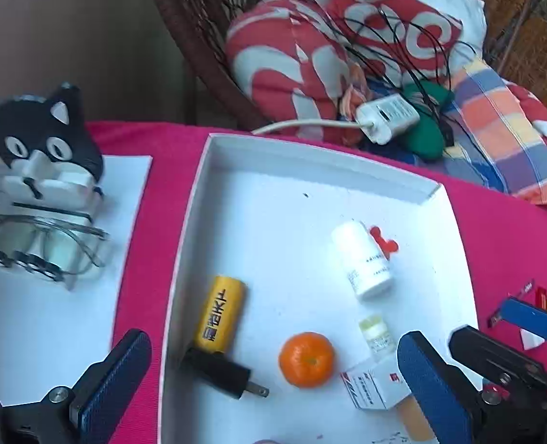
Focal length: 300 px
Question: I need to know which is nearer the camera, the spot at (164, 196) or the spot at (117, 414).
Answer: spot at (117, 414)

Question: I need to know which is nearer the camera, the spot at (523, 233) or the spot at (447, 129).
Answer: spot at (523, 233)

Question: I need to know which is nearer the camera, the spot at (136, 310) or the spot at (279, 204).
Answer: spot at (136, 310)

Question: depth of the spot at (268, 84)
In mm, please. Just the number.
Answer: 309

